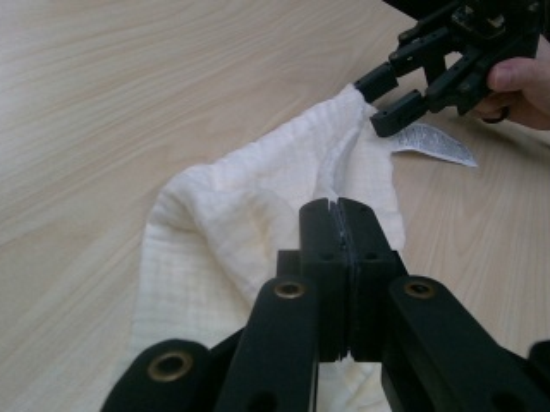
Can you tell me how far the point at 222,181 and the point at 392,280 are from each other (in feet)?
0.468

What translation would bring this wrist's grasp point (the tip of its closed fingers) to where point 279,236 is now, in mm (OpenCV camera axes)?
(-14, 6, 60)

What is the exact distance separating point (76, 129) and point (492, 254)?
0.904ft

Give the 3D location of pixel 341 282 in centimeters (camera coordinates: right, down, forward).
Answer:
(1.4, 1.6, 7.6)

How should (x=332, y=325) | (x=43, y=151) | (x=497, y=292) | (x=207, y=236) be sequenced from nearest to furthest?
(x=332, y=325) < (x=207, y=236) < (x=43, y=151) < (x=497, y=292)

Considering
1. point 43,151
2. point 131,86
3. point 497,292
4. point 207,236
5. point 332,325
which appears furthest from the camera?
point 131,86

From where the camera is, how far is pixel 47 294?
160 mm

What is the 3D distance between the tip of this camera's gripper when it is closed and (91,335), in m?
0.109

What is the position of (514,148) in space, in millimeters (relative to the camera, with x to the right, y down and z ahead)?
(235, -56, 350)

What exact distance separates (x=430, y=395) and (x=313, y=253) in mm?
34

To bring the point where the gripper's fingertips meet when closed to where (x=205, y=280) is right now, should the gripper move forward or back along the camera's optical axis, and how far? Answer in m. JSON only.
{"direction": "forward", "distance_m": 0.069}

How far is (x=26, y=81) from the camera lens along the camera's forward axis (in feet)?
0.767

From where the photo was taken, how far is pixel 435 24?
290mm

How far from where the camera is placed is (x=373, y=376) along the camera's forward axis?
0.554 ft

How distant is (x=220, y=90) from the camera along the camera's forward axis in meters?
0.281

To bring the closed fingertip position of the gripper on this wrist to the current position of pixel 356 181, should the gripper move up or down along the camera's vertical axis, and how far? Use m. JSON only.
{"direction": "up", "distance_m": 0.025}

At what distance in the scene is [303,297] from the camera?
0.067 meters

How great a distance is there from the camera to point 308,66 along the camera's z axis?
34.0cm

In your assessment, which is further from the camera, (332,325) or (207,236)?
(207,236)

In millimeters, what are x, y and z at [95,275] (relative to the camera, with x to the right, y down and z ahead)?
(-79, 31, 170)

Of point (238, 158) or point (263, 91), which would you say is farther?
point (263, 91)

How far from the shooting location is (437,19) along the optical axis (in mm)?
287

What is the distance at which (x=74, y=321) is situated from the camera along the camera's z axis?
0.512ft

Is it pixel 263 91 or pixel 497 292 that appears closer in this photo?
pixel 497 292

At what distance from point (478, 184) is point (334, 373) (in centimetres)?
21.1
